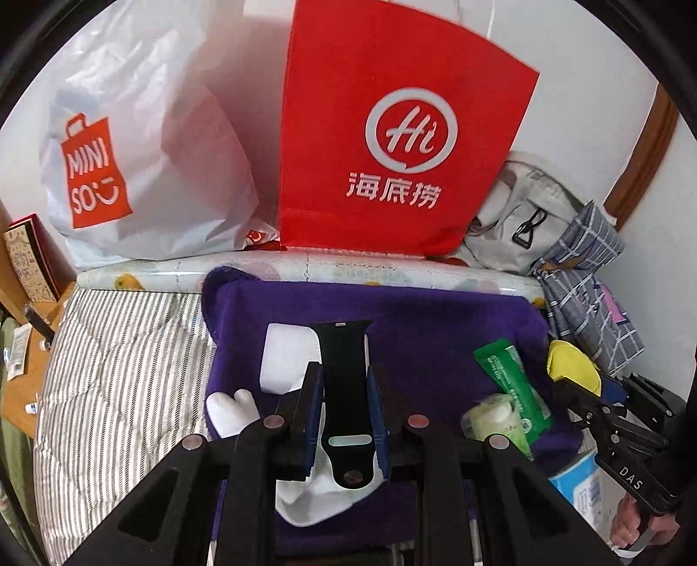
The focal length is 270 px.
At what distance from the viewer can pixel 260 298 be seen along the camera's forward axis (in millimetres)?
213

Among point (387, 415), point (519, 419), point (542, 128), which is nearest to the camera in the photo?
point (387, 415)

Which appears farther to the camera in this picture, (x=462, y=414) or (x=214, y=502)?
(x=462, y=414)

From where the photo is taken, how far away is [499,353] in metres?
0.253

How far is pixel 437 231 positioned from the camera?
0.961ft

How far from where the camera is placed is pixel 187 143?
5.86 inches

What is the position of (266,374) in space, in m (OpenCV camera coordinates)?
(-0.055, 0.051, 0.179)

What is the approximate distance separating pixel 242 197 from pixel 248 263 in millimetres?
76

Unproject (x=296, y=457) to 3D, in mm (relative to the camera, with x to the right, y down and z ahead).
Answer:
(-13, 43, 65)

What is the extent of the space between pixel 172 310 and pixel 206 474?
0.220 meters

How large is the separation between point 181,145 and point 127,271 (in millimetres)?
141

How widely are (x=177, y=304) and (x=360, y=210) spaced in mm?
211

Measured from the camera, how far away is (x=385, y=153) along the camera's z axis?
0.213 meters

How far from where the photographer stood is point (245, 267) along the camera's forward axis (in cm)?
22.6

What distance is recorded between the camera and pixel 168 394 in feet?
0.597

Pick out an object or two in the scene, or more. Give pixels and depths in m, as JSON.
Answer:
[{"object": "black watch strap", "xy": [345, 392], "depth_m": 0.113}]

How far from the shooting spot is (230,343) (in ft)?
0.614

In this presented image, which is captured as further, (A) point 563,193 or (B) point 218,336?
(A) point 563,193
